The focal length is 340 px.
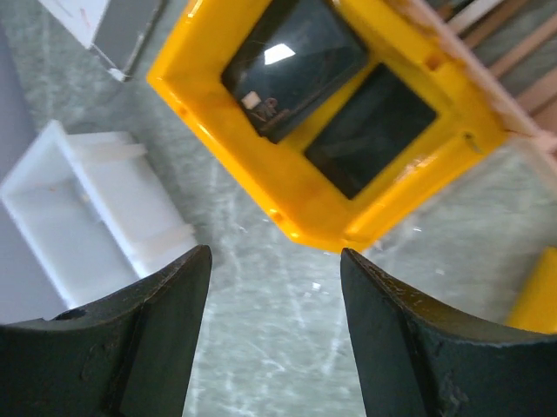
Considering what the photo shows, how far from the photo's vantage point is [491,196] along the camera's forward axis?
223 mm

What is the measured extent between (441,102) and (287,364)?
0.880ft

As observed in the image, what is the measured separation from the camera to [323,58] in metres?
0.22

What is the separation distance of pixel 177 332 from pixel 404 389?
0.07 meters

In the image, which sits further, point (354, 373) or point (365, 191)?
point (354, 373)

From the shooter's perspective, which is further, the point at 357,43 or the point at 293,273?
the point at 293,273

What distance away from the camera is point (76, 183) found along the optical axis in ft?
1.21

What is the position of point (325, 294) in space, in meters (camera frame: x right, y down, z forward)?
(0.042, 0.073, 0.296)

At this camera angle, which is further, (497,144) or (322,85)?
(322,85)

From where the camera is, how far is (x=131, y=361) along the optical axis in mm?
76

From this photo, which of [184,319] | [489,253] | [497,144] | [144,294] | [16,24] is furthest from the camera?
[16,24]

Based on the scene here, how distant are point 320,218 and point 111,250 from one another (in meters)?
0.26

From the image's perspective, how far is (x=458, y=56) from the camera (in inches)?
5.61

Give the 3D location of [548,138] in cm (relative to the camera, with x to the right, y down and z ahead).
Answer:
(10.7, -2.9, 13.3)

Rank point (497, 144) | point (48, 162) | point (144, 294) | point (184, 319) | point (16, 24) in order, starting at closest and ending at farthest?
1. point (144, 294)
2. point (184, 319)
3. point (497, 144)
4. point (48, 162)
5. point (16, 24)

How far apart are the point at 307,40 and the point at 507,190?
0.16 m

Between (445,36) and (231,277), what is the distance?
0.26 metres

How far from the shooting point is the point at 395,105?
9.01 inches

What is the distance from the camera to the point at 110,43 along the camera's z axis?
30.1 cm

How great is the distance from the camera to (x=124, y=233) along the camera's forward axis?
26.6cm

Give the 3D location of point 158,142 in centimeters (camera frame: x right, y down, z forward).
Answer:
(-11.2, -6.5, 32.1)

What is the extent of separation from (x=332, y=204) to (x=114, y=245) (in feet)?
0.86

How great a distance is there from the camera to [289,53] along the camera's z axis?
0.23 m
